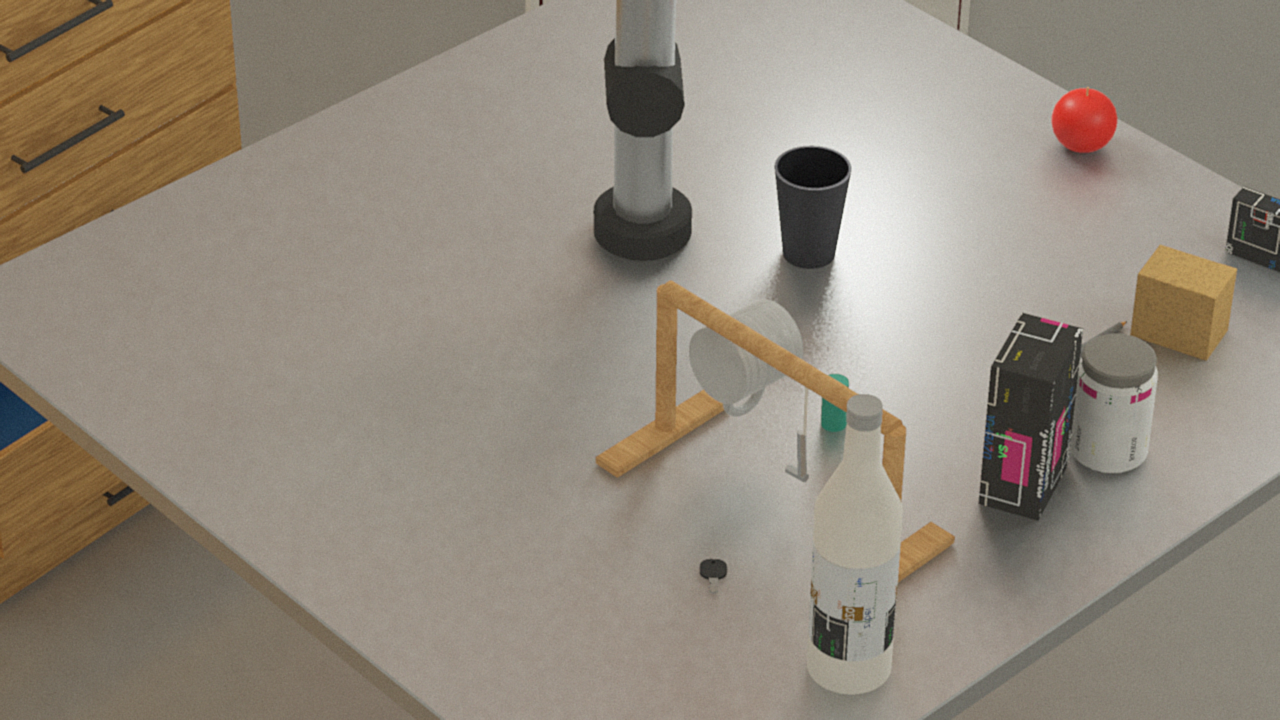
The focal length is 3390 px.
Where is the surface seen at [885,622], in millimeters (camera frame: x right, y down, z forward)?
(216, 231, 2975)

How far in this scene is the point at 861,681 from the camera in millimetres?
3005

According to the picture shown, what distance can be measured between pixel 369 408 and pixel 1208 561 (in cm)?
164.1

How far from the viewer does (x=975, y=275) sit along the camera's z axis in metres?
3.502

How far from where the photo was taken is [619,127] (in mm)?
3419

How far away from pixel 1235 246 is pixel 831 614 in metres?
0.797

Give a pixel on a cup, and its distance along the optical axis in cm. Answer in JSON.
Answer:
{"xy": [811, 203], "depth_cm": 344.5}

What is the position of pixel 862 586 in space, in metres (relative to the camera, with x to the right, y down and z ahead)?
(0.193, 0.196, 2.933)

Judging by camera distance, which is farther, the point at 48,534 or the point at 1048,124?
the point at 48,534

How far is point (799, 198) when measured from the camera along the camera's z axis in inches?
135.57

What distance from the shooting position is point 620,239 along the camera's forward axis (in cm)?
350.2

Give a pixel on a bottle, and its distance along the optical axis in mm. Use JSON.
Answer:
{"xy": [855, 562], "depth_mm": 2916}

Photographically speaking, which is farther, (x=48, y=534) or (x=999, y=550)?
(x=48, y=534)

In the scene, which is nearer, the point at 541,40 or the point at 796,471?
the point at 796,471

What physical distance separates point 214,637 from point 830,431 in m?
1.399

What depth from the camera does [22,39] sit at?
4208 millimetres

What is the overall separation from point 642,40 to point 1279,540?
1618 millimetres

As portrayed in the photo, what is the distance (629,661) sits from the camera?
119.87 inches

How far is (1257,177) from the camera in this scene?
17.339ft
